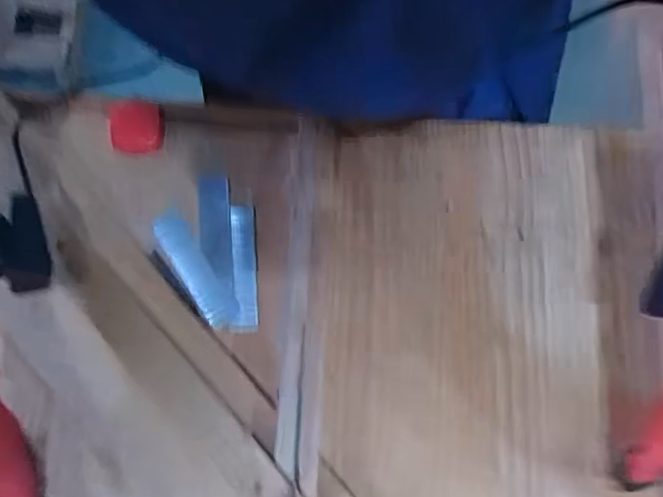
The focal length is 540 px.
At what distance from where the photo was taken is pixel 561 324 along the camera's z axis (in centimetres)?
50.9

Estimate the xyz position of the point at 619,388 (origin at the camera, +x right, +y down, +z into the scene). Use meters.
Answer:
(0.258, 0.127, 0.497)

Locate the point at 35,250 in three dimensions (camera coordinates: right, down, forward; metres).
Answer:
(-0.218, 0.001, 0.386)

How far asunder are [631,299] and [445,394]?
20.2 centimetres

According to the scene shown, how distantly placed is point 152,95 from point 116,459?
35.5 centimetres

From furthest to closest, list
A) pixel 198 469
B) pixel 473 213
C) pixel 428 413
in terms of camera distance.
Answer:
1. pixel 473 213
2. pixel 428 413
3. pixel 198 469

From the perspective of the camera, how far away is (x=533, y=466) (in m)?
0.470

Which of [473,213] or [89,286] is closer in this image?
[89,286]

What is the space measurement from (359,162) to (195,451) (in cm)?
30.8

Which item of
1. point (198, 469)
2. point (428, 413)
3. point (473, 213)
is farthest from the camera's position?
point (473, 213)

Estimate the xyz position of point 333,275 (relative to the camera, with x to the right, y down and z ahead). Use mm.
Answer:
(1, 26, 503)

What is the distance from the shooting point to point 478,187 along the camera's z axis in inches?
21.36

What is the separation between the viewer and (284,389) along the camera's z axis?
435 mm

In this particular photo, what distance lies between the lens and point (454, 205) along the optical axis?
0.535 meters

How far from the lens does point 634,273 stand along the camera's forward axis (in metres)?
0.533

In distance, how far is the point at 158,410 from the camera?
1.417ft

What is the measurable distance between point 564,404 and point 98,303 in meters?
0.417

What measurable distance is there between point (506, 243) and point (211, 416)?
0.315 m

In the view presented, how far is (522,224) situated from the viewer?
0.535 m

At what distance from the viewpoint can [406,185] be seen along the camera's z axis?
0.538m

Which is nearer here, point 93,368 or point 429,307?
point 93,368

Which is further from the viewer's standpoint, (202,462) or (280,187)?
(280,187)

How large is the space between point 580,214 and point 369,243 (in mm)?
205
